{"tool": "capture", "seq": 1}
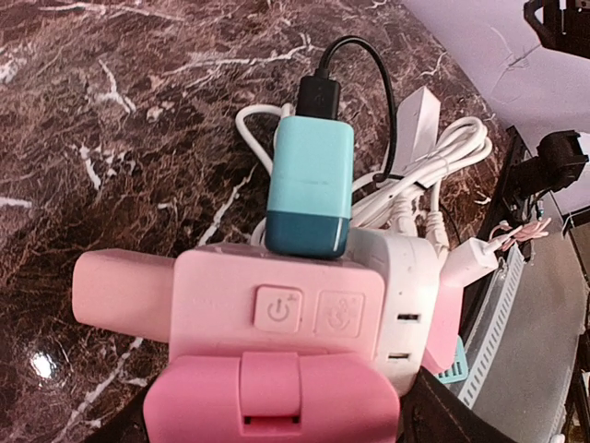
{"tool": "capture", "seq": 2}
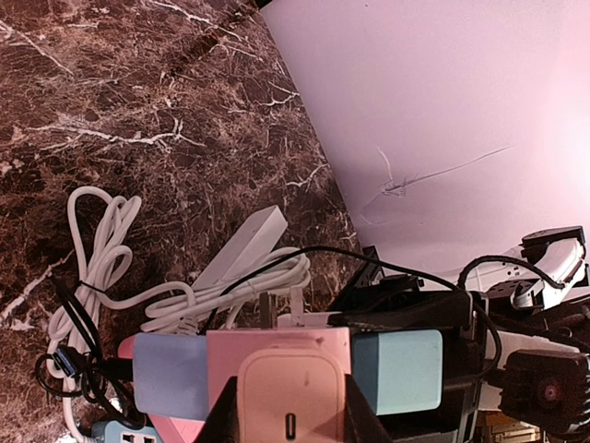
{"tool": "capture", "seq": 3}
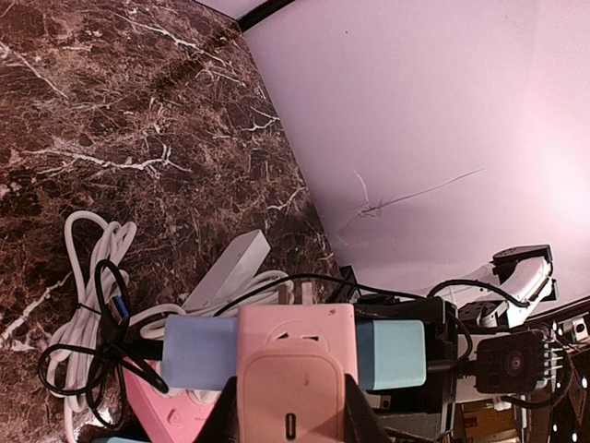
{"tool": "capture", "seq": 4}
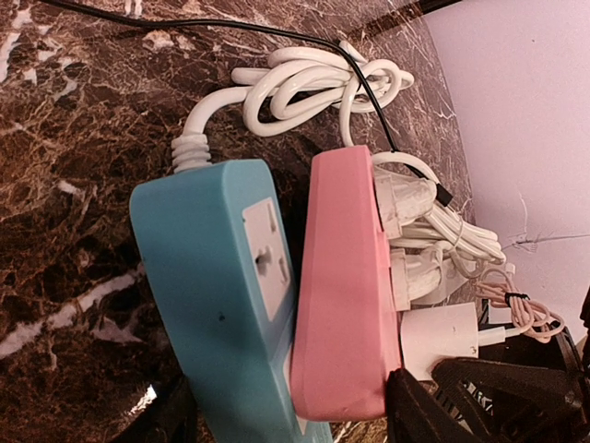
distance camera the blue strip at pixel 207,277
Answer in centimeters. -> around 8.0 centimetres
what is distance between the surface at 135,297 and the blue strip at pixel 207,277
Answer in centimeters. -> around 5.1 centimetres
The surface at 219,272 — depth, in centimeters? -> around 7.9 centimetres
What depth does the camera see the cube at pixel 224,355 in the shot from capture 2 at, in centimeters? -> around 11.4 centimetres
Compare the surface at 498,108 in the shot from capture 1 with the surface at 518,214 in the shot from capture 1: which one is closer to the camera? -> the surface at 518,214 in the shot from capture 1
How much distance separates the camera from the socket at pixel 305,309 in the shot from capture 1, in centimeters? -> around 8.0 centimetres
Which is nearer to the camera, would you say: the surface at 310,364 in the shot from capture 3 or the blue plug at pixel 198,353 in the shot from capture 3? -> the surface at 310,364 in the shot from capture 3
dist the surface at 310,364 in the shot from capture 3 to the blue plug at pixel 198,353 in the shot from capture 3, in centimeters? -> around 9.6 centimetres
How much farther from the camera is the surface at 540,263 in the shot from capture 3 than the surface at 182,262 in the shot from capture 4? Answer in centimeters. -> 30.1 centimetres
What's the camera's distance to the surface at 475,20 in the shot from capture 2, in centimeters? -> around 50.5 centimetres
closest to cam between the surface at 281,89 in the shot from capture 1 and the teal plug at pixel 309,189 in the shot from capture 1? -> the teal plug at pixel 309,189 in the shot from capture 1
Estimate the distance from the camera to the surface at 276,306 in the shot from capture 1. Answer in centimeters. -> around 8.0 centimetres
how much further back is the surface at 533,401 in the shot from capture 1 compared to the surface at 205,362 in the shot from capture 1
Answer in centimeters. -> around 28.0 centimetres
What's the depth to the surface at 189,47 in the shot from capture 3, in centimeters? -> around 48.9 centimetres
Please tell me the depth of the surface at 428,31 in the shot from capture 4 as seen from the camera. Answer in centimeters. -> around 55.1 centimetres
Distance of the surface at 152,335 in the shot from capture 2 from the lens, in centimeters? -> around 13.4 centimetres
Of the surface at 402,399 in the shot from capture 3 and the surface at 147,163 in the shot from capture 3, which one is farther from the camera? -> the surface at 147,163 in the shot from capture 3
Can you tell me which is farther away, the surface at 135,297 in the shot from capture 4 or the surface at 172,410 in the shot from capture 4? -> the surface at 135,297 in the shot from capture 4
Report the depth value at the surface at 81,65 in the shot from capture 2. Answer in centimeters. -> around 26.9 centimetres
